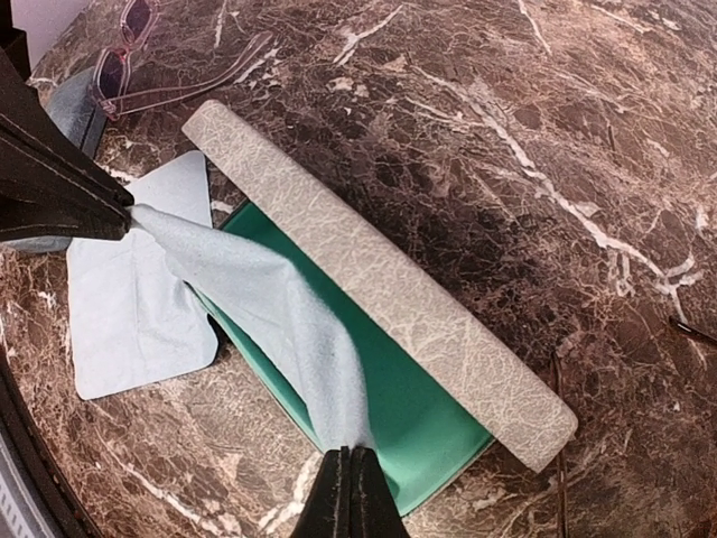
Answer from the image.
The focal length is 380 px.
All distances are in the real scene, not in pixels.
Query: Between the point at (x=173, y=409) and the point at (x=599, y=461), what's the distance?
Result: about 219 mm
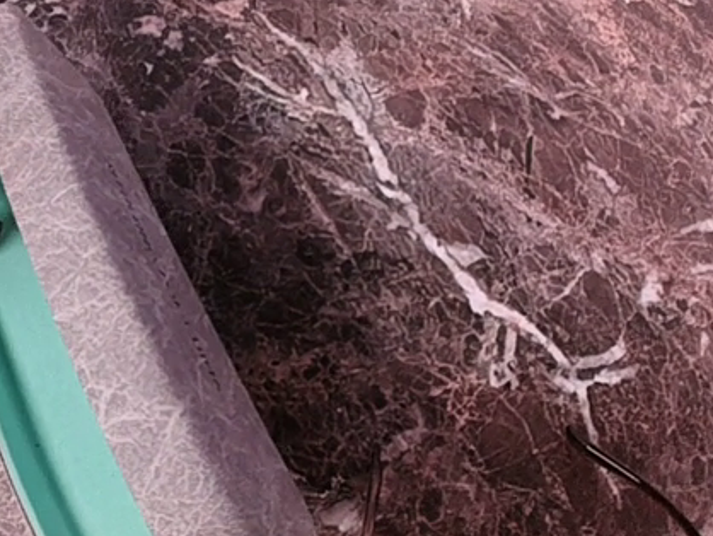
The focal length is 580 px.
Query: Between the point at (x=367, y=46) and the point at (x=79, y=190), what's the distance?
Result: about 147 mm
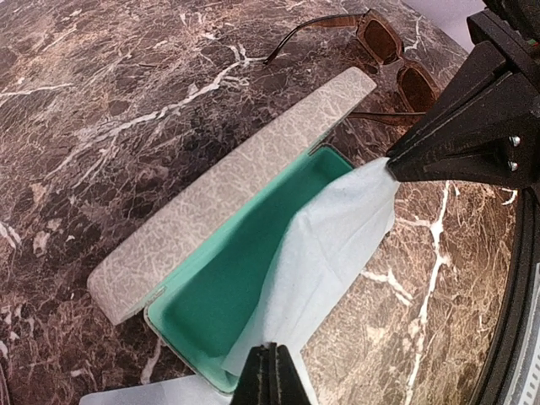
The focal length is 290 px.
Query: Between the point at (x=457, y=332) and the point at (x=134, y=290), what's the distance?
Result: about 232 mm
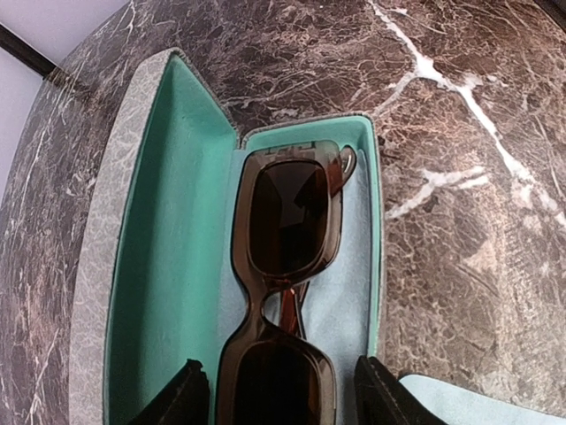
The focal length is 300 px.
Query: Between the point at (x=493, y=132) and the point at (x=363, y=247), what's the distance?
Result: about 88 mm
